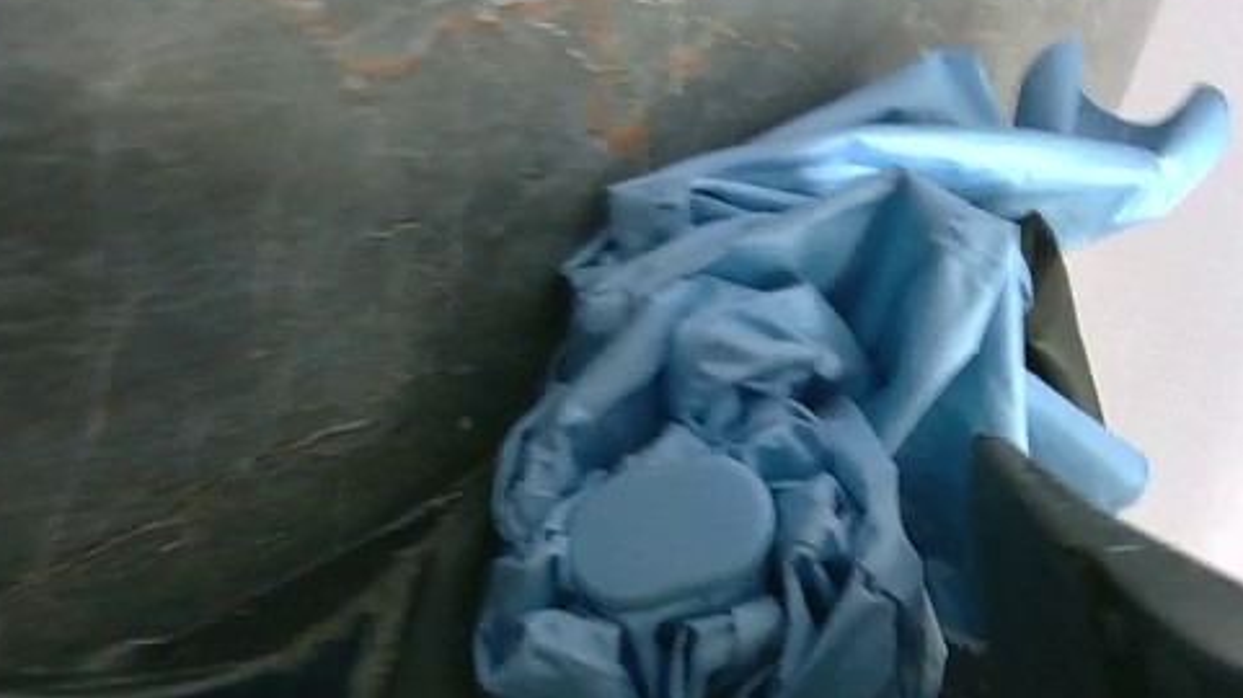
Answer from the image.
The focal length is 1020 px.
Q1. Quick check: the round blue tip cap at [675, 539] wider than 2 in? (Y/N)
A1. N

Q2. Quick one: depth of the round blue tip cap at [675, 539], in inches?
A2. 4.6 in

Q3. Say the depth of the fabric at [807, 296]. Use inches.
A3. 5.6 in

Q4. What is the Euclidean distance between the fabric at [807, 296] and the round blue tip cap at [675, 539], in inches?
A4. 1.6 in

